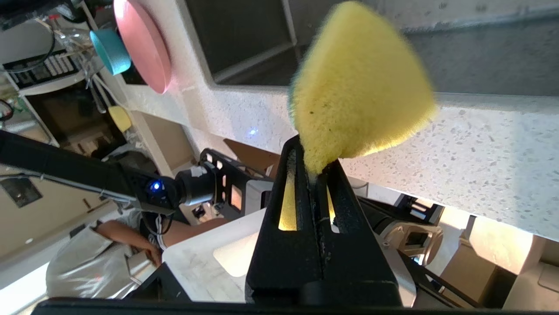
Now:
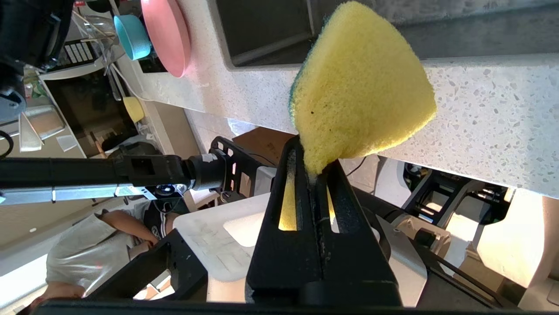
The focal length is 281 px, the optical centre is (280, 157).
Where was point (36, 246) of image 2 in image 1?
[33, 257]
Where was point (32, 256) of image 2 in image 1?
[30, 267]
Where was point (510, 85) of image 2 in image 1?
[485, 127]
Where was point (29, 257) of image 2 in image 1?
[28, 269]
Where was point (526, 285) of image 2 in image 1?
[518, 272]
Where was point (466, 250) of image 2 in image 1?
[459, 239]
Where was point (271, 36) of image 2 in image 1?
[252, 48]
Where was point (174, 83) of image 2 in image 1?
[157, 96]
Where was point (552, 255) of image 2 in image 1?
[541, 242]
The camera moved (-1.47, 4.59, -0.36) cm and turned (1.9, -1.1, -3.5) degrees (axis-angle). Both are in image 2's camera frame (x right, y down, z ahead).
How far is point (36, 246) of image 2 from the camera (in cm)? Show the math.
Same point in image 1: (33, 257)
Lens distortion: small
With the camera's turn undone = (33, 257) rotated by (-1.9, 1.1, 3.5) degrees = (34, 251)
Disparity in y = 251 − 246 = 5 px, too small to triangulate
Depth ≈ 300.2 cm
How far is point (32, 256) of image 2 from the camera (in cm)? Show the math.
Same point in image 1: (30, 267)
Lens distortion: small
With the camera's turn undone = (30, 267) rotated by (-1.9, 1.1, 3.5) degrees = (30, 261)
Disparity in y = 261 − 256 = 5 px, too small to triangulate
Depth ≈ 292.4 cm
